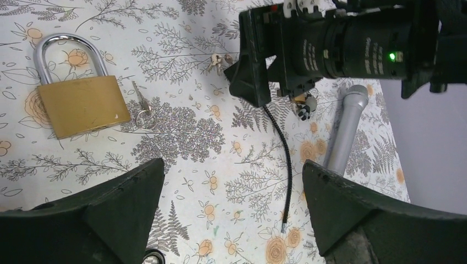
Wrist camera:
| length estimate for the lock at (85,106) (inches) | 4 |
| the silver shackle distance to camera (inches) | 9 |
| the grey microphone z distance from camera (inches) | 19 |
